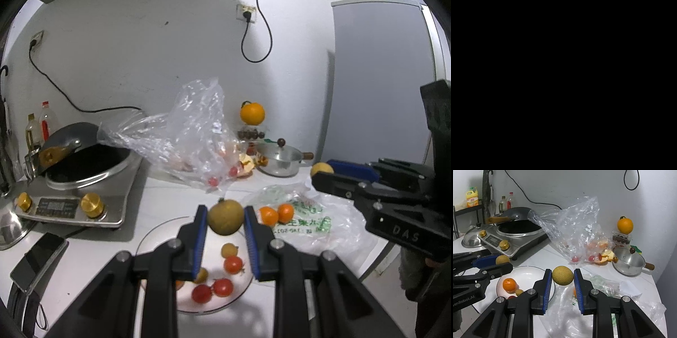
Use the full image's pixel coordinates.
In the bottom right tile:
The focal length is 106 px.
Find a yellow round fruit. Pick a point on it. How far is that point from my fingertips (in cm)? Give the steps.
Where the fingertips would meet: at (563, 272), depth ≈ 12.9 cm
Yellow round fruit: at (563, 275), depth ≈ 11.0 cm
Forward = object depth − fingertip depth = 11.0 − 12.9 = -1.9 cm
Right of the fingertips ≈ 0.0 cm
Down from the fingertips ≈ -0.2 cm
Total distance = √(forward² + right² + down²) = √((-1.9)² + 0.0² + (-0.2)²) = 1.9 cm
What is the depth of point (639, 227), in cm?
55.2
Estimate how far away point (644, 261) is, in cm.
36.2
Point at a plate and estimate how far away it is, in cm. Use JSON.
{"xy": [529, 274], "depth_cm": 33.9}
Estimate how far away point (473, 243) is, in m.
0.477
